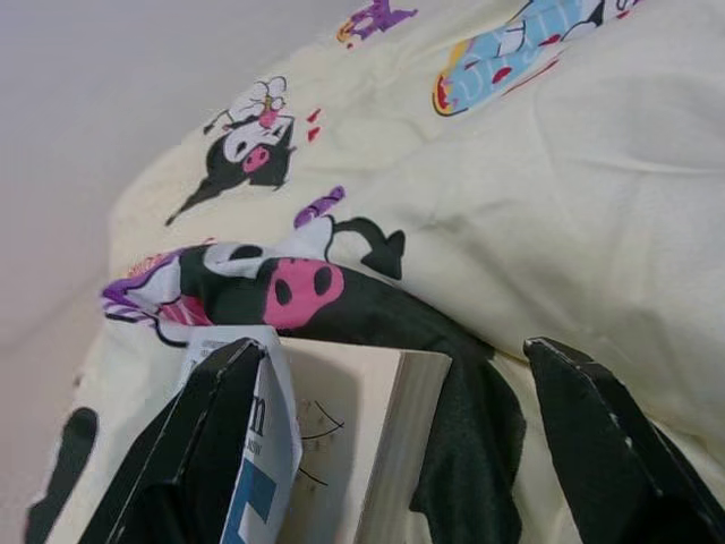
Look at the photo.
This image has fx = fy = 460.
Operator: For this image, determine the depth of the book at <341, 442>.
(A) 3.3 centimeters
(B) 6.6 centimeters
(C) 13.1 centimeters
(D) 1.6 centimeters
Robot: C
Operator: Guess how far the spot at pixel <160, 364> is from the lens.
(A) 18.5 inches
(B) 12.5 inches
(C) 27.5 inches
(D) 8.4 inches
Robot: D
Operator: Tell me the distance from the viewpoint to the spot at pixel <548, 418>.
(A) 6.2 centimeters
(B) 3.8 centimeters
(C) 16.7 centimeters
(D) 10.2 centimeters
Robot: D
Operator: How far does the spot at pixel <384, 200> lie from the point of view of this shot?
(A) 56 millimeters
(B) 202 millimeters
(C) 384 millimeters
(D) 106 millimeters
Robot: B
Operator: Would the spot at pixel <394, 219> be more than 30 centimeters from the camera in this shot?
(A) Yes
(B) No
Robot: B
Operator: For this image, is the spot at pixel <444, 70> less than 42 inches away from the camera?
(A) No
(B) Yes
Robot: B
